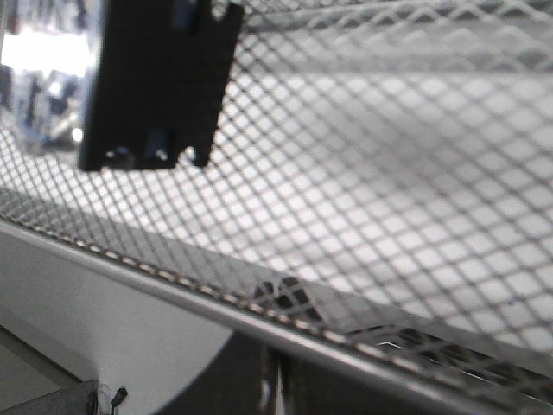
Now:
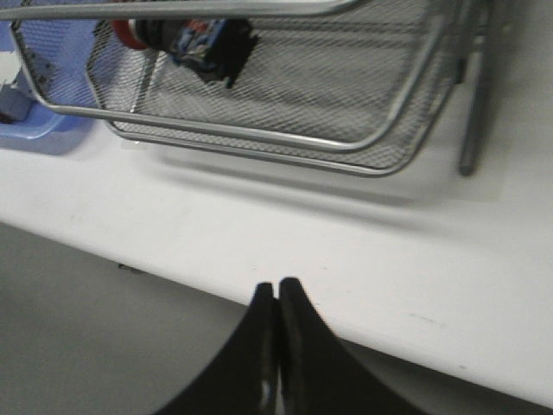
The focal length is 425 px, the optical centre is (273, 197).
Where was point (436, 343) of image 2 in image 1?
out of view
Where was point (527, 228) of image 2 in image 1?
out of view
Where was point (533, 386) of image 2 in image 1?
out of view
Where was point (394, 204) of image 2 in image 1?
out of view
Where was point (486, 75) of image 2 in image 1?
out of view
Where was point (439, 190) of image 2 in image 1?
out of view
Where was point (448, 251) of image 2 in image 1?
out of view
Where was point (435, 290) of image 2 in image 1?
out of view
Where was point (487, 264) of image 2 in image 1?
out of view
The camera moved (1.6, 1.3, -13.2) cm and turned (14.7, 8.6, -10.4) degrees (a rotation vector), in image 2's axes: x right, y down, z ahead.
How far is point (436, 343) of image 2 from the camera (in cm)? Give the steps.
In image 1: out of view, so can't triangulate
Depth by eye ≈ 24.0 cm
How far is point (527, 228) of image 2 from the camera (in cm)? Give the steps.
In image 1: out of view, so can't triangulate
Depth by eye ≈ 24.1 cm
